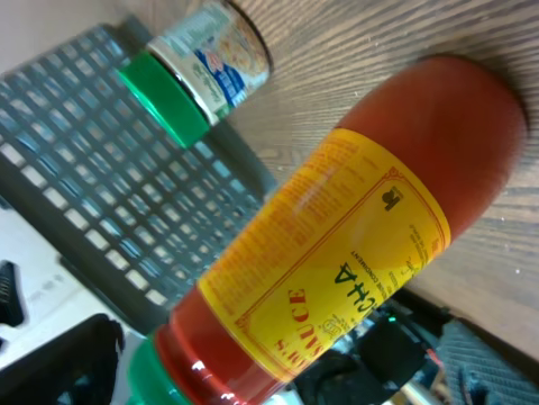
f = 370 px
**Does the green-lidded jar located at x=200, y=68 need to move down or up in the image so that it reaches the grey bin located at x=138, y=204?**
down

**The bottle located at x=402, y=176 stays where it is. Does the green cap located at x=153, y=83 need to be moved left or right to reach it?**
right

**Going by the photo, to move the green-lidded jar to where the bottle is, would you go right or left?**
right

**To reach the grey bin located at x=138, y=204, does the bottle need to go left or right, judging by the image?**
left

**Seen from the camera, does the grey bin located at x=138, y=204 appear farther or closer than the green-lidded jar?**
farther

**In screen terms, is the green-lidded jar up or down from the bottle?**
up

